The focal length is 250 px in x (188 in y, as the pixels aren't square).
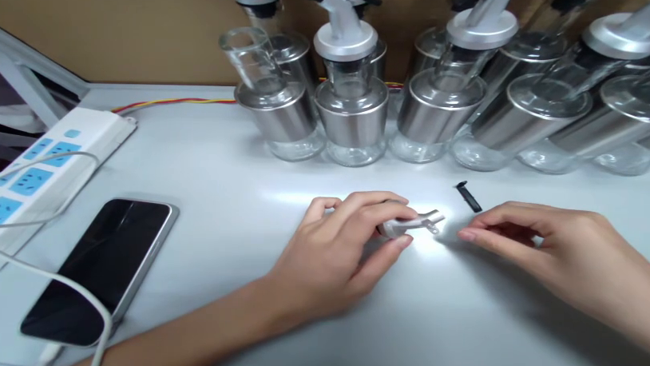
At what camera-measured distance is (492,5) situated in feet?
0.35

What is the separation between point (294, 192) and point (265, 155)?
66mm

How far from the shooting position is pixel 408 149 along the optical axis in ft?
0.84

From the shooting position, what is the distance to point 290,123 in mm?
217

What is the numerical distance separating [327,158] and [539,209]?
18.8 centimetres

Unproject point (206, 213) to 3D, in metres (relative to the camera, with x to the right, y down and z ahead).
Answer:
(-0.120, 0.040, 0.269)

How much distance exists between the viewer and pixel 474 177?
0.789ft

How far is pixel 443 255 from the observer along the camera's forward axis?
218mm

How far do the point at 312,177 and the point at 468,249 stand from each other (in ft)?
0.56

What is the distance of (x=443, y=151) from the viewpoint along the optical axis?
25.2 centimetres

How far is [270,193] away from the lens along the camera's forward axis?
0.877 feet

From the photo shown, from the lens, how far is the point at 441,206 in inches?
9.11

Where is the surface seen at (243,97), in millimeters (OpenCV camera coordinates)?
(-61, -86, 192)

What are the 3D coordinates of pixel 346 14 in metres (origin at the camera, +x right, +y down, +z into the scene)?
(0.011, -0.106, 0.114)

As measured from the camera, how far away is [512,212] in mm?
167
